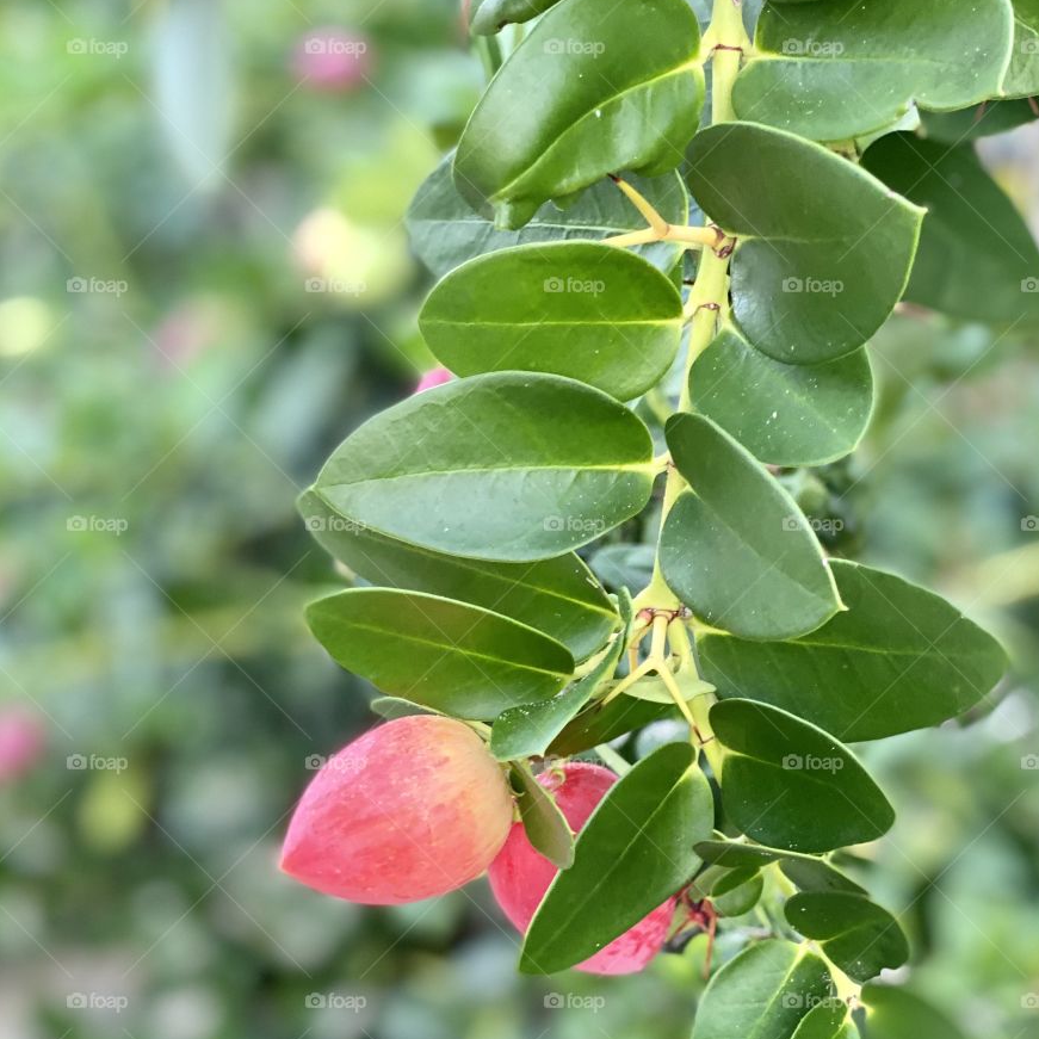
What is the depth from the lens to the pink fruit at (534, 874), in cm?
27.5
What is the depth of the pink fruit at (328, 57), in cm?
97.3
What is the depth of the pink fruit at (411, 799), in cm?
26.3
